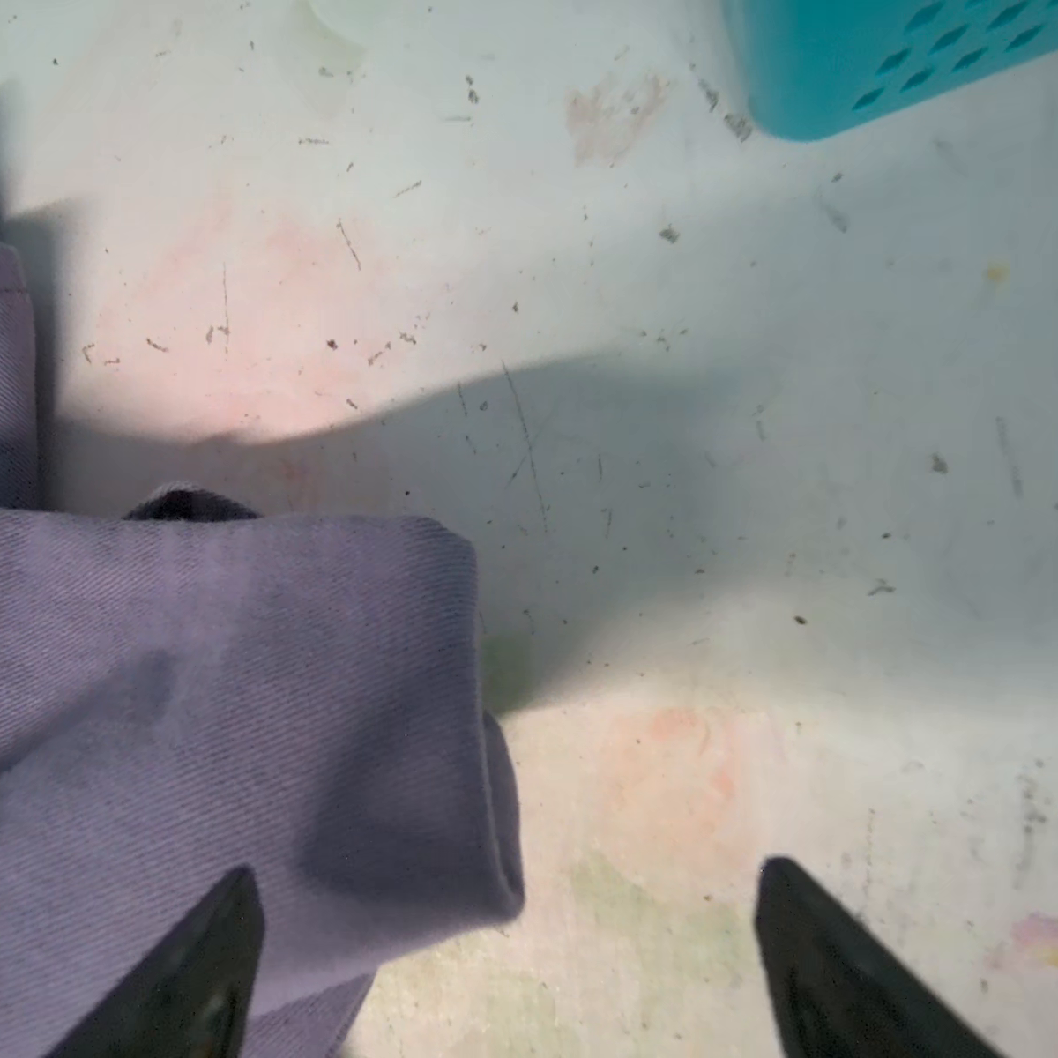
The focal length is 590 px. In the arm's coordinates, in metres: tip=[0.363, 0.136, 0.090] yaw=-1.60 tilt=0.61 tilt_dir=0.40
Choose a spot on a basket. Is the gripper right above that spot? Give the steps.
Basket: pixel (837, 60)
Spot straight below the gripper: (571, 758)
Gap right in the picture: about 0.063 m
Gap up in the picture: about 0.150 m
Picture right, in the arm's axes = (cos(yaw), sin(yaw)) = (cos(-1.60), sin(-1.60)) = (-0.029, -1.000)
Picture up, in the arm's axes = (-sin(yaw), cos(yaw)) = (1.000, -0.029)
Move = gap right * picture right + gap up * picture up = 0.063 * (-0.029, -1.000) + 0.150 * (1.000, -0.029) = (0.148, -0.067) m
Goal = tip + move = (0.363, 0.136) + (0.148, -0.067) = (0.511, 0.069) m
Distance to move = sqrt(0.148^2 + (-0.067)^2) = 0.162 m
Lined up (within 0.02 m)? 0.162 >= 0.02, so no
